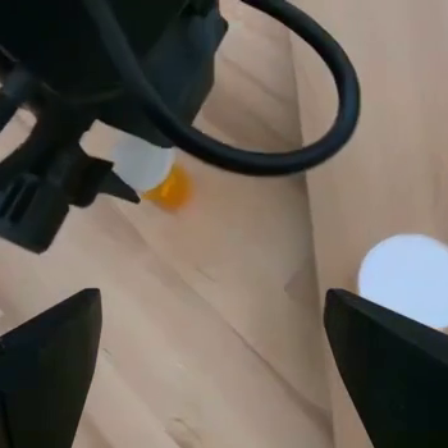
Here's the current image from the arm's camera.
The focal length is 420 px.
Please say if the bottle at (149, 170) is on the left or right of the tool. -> From what I can see, left.
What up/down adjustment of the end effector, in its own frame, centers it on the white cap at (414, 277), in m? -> Go 0.03 m down.
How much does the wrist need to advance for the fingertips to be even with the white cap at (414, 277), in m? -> 0.07 m along the approach axis.
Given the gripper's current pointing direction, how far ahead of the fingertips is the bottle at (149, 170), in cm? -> Approximately 18 cm.
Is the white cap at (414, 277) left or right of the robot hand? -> Right!
